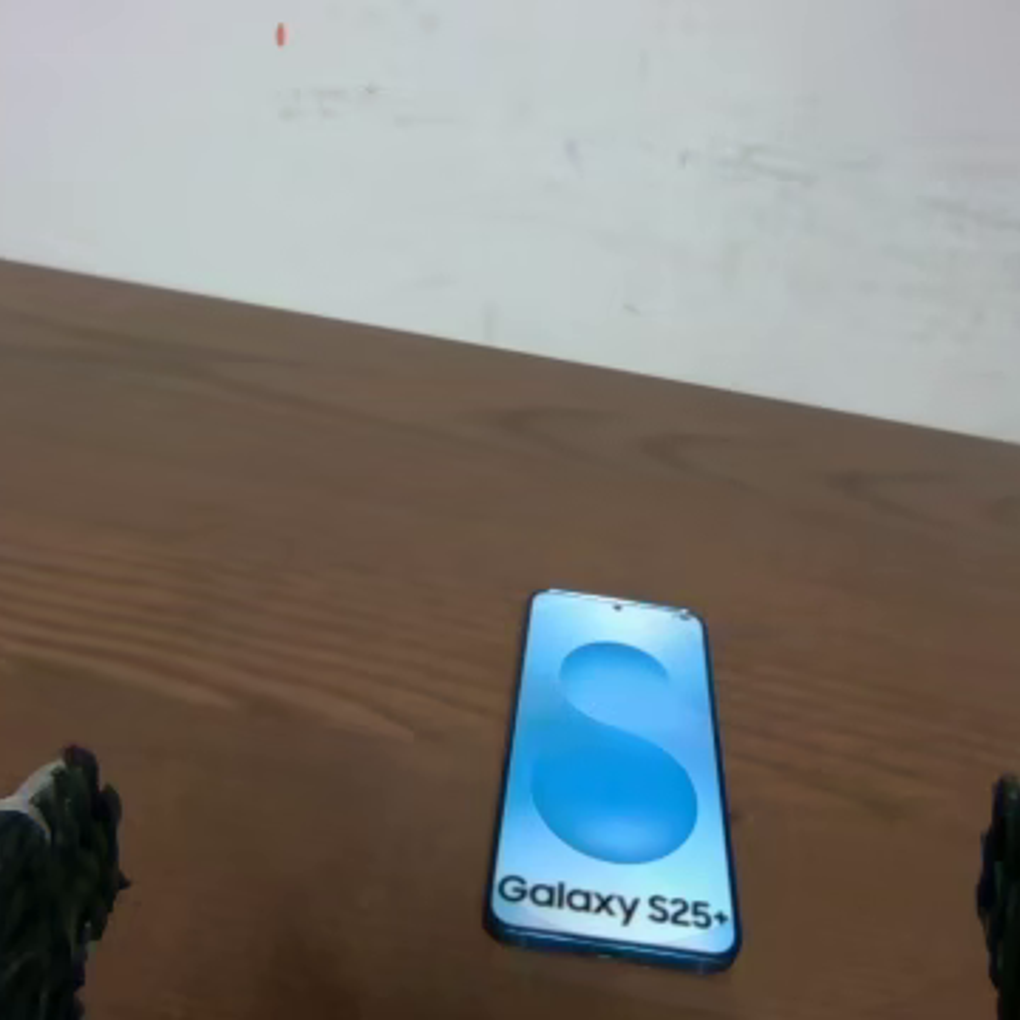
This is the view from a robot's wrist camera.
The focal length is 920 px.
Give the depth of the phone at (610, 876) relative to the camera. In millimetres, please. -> 276 millimetres
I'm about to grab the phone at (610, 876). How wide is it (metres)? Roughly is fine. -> 0.07 metres
